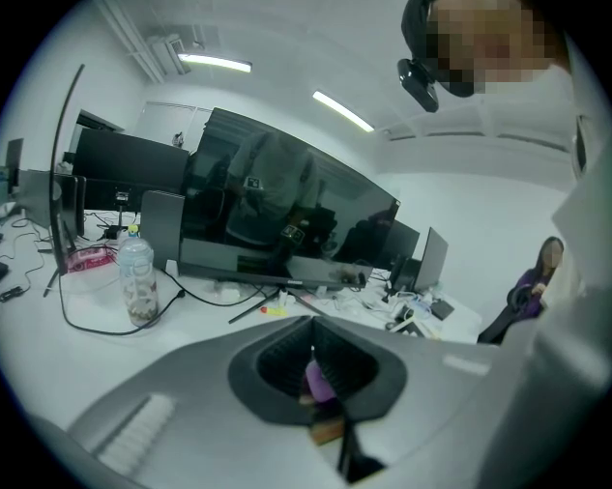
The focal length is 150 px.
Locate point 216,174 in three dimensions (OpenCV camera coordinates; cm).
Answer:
(-18.4, -14.3, 25.6)

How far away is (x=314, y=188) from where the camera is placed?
34.6cm

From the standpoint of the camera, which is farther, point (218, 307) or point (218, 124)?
point (218, 307)

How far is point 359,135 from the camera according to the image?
9.371 ft

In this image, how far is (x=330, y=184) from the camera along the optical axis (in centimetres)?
35.6

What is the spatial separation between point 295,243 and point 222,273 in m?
0.201

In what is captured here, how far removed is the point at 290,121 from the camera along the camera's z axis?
2.317 metres

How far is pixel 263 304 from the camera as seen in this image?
0.424 metres

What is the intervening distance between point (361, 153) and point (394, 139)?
114.9 centimetres

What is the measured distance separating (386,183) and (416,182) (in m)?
0.724

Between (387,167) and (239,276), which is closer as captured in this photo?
(239,276)

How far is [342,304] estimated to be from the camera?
1.865ft

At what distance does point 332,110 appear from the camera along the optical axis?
2.465m

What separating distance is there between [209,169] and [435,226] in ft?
9.975

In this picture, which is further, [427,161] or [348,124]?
[348,124]

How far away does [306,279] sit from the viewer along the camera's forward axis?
1.420 ft

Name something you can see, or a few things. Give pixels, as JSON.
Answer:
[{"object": "clear bottle", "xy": [136, 278]}]

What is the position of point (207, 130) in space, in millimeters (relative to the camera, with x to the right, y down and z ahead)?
(-200, -229, 218)
